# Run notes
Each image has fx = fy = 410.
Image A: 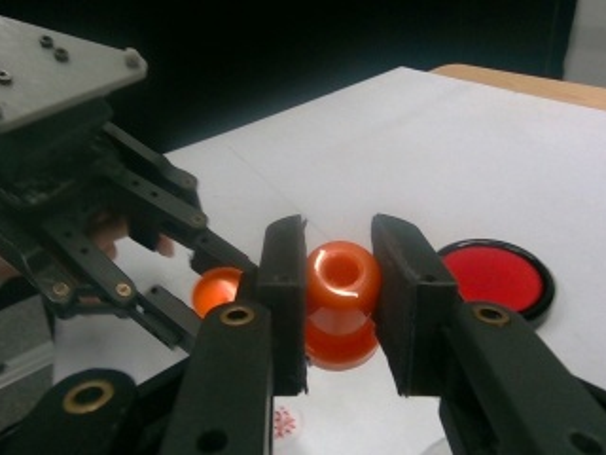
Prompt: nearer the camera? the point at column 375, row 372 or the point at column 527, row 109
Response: The point at column 375, row 372.

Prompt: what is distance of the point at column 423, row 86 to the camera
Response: 521 mm.

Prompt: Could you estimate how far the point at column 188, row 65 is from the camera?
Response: 650 mm.

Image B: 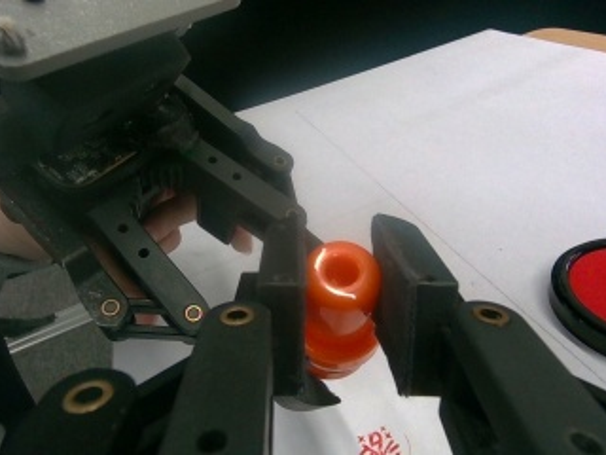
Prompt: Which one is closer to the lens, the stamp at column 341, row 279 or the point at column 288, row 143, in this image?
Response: The stamp at column 341, row 279.

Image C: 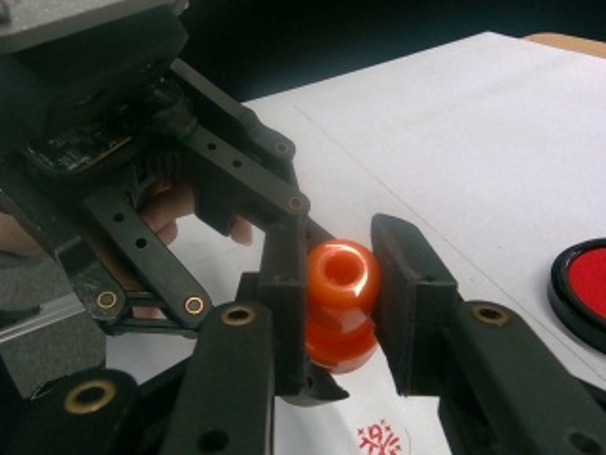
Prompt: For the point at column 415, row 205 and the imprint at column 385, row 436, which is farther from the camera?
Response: The point at column 415, row 205.

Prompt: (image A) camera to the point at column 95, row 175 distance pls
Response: 180 mm.

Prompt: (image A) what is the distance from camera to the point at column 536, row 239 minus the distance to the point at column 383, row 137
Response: -163 mm.

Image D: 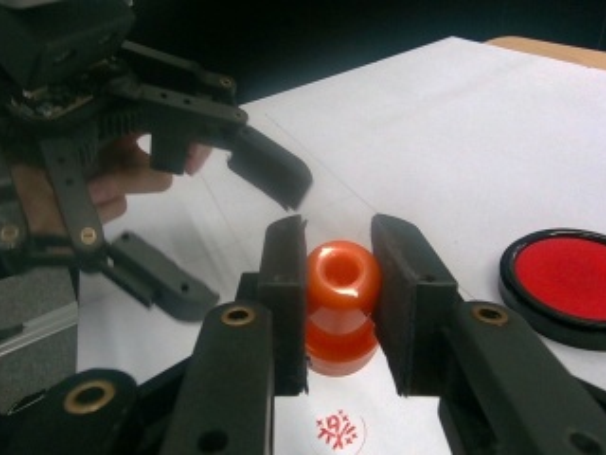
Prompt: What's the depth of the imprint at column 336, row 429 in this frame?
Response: 170 mm.

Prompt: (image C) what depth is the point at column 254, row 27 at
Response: 512 mm.

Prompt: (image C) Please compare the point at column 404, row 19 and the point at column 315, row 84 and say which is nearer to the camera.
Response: The point at column 315, row 84.

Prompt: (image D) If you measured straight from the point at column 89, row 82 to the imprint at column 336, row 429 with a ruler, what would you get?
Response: 173 mm.

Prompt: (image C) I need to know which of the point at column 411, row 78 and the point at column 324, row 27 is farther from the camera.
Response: The point at column 324, row 27.

